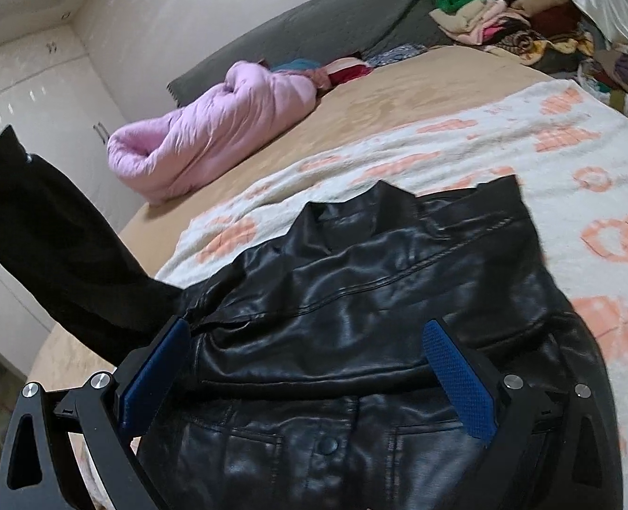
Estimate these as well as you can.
Question: closer one? point column 175, row 18 / point column 125, row 399
Answer: point column 125, row 399

Question: Determine whether point column 370, row 25 is located at a distance greater than 600 mm from the camera.
Answer: yes

Question: point column 256, row 126 further from lens than point column 196, row 242
Answer: yes

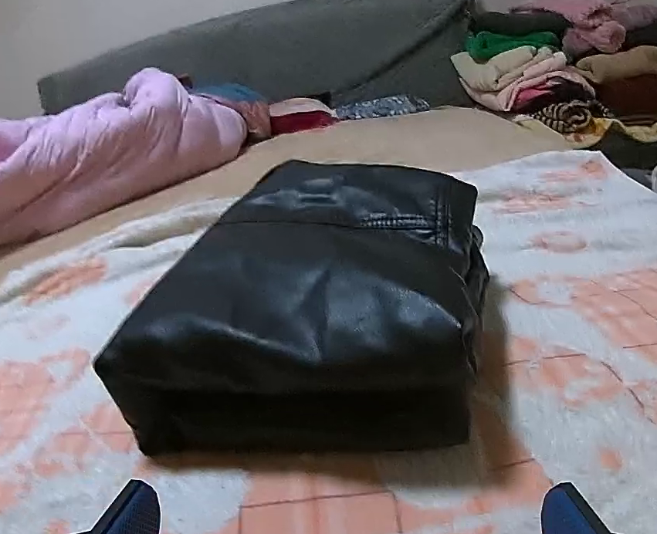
Question: closer one? point column 299, row 367 / point column 134, row 302
Answer: point column 299, row 367

Question: Determine whether point column 275, row 207 is located at a distance greater than 700 mm from the camera.
Answer: no

Question: point column 181, row 123 further from lens than point column 548, row 146
Answer: yes

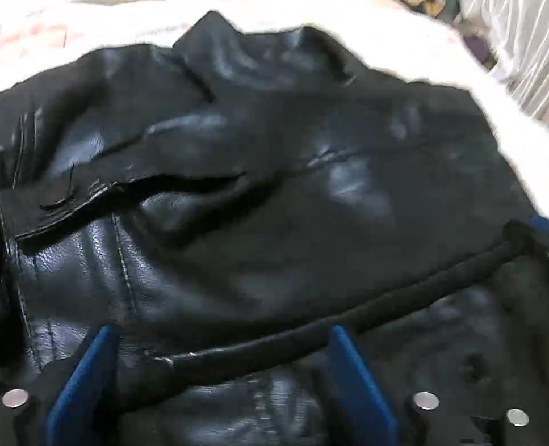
Question: closer one? point column 226, row 176 / point column 242, row 110
Answer: point column 226, row 176

Question: Determine whether point column 464, row 228 is located at a distance greater than 97 mm from the camera.
Answer: yes

Question: point column 340, row 62 further from lens than point column 395, row 64
Answer: no

